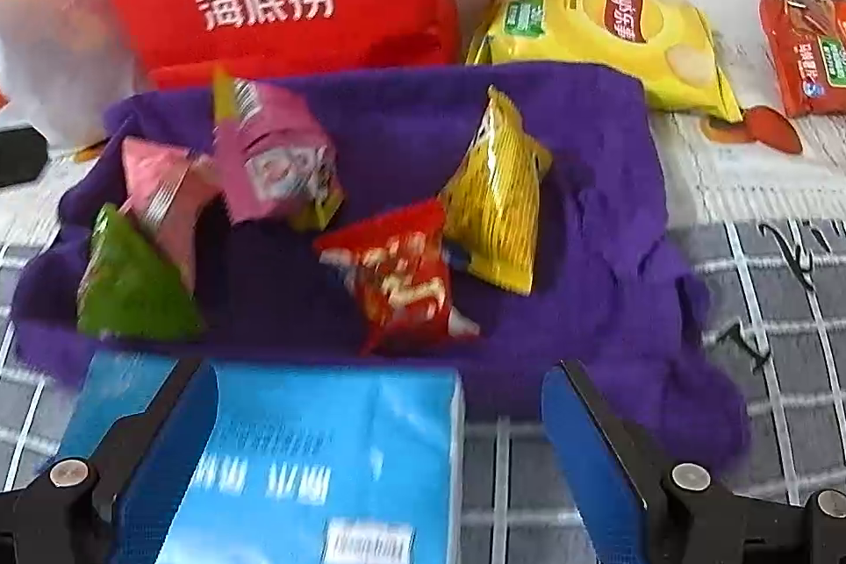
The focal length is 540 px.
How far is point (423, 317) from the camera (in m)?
0.218
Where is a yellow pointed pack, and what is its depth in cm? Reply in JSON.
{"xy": [498, 195], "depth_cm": 24.2}
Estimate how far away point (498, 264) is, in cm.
24.5
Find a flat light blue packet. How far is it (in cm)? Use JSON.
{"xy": [318, 480], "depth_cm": 15.6}
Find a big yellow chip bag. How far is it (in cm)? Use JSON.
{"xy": [616, 41], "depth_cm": 32.1}
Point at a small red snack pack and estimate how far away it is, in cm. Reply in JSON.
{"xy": [401, 278], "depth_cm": 21.7}
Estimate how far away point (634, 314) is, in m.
0.208
